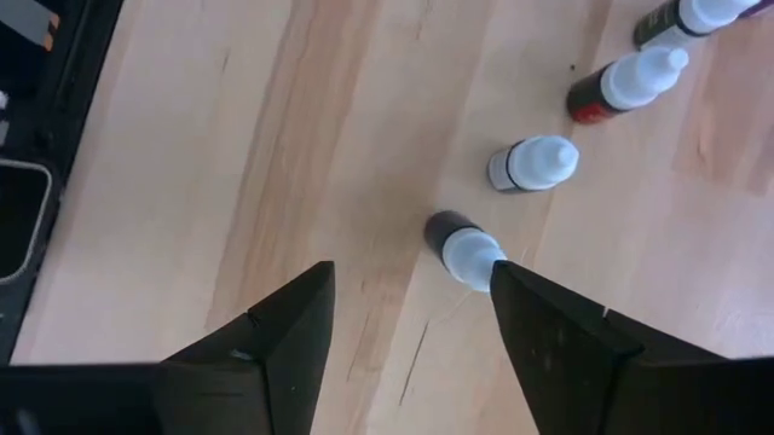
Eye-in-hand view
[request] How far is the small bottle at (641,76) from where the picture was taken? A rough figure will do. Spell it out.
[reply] Twelve centimetres.
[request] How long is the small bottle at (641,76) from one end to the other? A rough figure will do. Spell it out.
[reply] Four centimetres.
